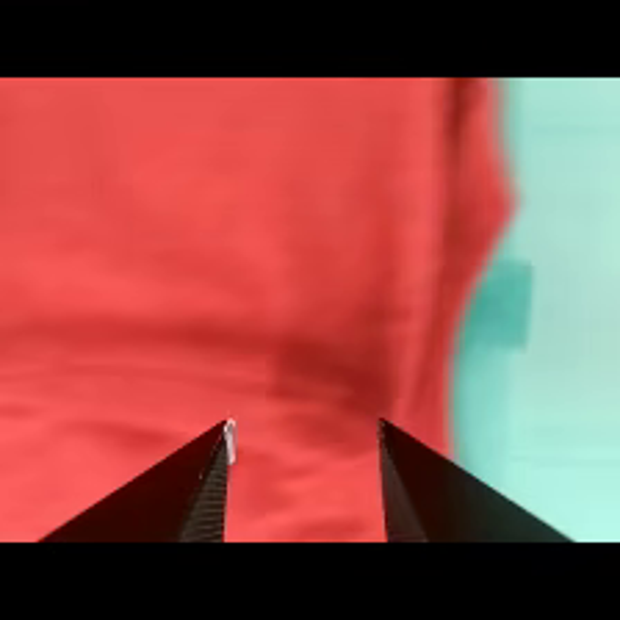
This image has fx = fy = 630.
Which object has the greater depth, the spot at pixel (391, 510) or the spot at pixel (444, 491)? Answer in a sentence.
Comparing the spot at pixel (444, 491) and the spot at pixel (391, 510), the more distant object is the spot at pixel (391, 510).
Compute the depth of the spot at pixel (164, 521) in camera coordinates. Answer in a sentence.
The spot at pixel (164, 521) sits 11.4 centimeters from the camera.
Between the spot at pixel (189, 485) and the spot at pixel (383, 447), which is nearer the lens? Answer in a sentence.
Between the spot at pixel (383, 447) and the spot at pixel (189, 485), the one more in the foreground is the spot at pixel (189, 485).
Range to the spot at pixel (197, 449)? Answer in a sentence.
From where the picture was taken, the spot at pixel (197, 449) is about 14.5 centimeters away.
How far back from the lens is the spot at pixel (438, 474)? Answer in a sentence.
The photo places the spot at pixel (438, 474) at a depth of 12.8 centimeters.
